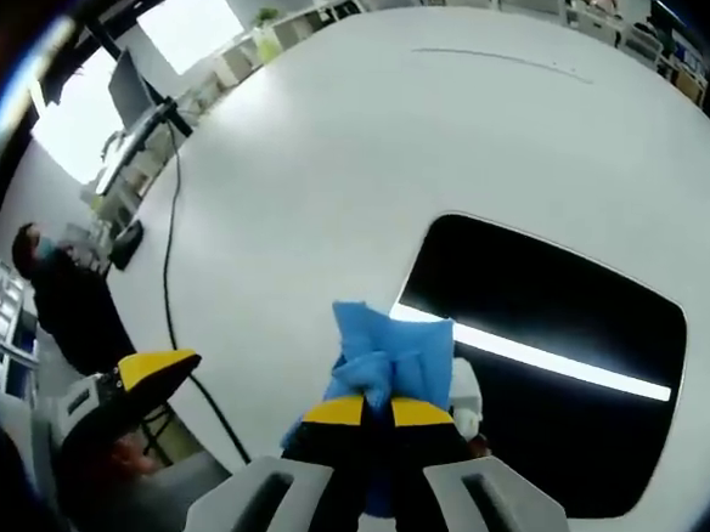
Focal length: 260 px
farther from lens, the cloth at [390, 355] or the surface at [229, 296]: the surface at [229, 296]
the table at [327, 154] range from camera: 0.227 meters
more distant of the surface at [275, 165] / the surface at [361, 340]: the surface at [275, 165]
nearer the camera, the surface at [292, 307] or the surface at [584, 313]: the surface at [584, 313]
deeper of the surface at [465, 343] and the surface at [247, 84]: the surface at [247, 84]
